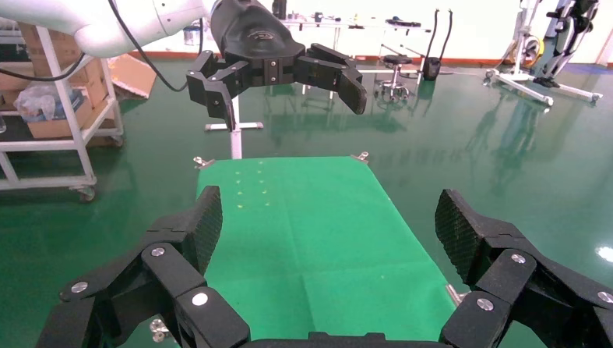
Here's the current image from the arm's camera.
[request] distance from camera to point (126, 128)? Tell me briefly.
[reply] The range from the camera to point (126, 128) is 2.865 metres.
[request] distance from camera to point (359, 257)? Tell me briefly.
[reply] The range from the camera to point (359, 257) is 0.853 metres.
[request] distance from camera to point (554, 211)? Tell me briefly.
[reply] The range from the camera to point (554, 211) is 2.220 metres.
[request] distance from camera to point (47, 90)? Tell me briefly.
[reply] The range from the camera to point (47, 90) is 1.694 metres.
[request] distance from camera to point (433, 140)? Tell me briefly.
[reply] The range from the camera to point (433, 140) is 3.035 metres.
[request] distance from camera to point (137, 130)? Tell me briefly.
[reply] The range from the camera to point (137, 130) is 2.832 metres.
